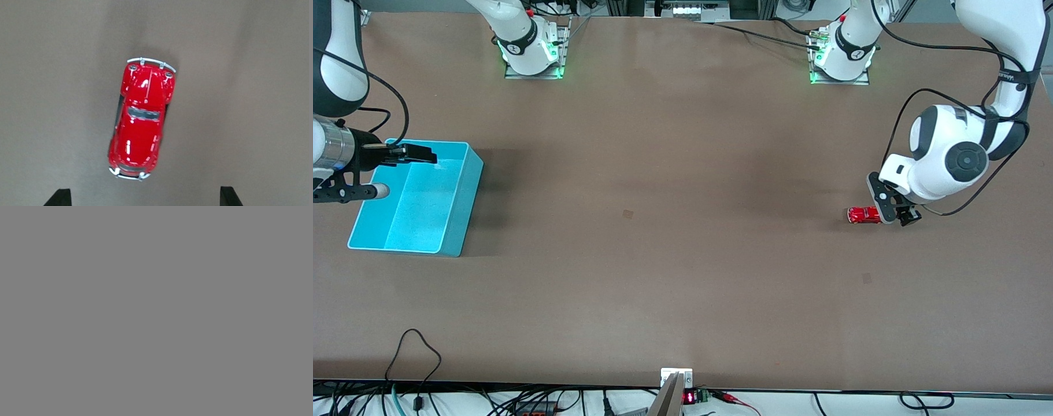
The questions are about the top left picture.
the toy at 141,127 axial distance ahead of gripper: 5.1 cm
